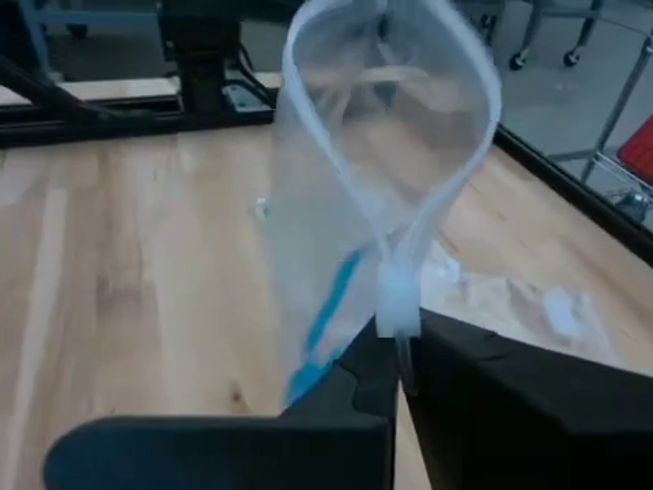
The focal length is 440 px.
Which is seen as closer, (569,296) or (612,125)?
(569,296)

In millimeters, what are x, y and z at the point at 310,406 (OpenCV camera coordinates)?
(-2, 22, 61)

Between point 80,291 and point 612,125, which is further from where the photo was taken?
point 612,125

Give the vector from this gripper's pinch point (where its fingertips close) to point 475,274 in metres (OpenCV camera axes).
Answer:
(0.117, 0.007, 0.282)

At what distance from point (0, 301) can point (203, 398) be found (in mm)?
181

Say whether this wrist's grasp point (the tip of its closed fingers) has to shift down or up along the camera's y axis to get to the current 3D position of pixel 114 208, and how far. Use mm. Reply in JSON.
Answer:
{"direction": "up", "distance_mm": 54}

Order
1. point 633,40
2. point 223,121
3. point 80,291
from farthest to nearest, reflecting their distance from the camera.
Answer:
point 633,40, point 223,121, point 80,291

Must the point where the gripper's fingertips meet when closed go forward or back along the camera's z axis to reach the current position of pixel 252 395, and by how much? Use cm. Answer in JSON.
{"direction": "forward", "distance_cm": 18.3}

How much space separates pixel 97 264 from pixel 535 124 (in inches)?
103.30

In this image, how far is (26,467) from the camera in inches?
9.94

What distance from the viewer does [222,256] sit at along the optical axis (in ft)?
1.289

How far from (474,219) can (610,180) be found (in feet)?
4.143

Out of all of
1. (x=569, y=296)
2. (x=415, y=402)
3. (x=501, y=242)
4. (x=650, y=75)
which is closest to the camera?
(x=415, y=402)

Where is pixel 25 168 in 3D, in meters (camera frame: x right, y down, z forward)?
(-0.317, -0.081, 0.483)

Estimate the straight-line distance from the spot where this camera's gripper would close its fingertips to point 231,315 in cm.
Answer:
25.3

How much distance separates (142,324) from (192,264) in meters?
0.069

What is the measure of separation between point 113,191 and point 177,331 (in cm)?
20.6

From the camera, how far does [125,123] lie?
53.7 cm

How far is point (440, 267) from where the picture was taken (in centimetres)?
39.6

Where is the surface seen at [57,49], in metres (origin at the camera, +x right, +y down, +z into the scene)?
(-1.473, -1.073, 2.507)

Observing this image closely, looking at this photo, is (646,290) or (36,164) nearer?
(646,290)

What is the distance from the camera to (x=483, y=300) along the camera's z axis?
36.7cm

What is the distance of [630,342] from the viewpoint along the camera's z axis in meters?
0.341

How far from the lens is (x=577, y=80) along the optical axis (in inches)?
122.62

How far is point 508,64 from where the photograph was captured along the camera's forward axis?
3.246 meters

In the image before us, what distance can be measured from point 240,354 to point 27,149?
384 millimetres

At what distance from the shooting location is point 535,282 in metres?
0.388
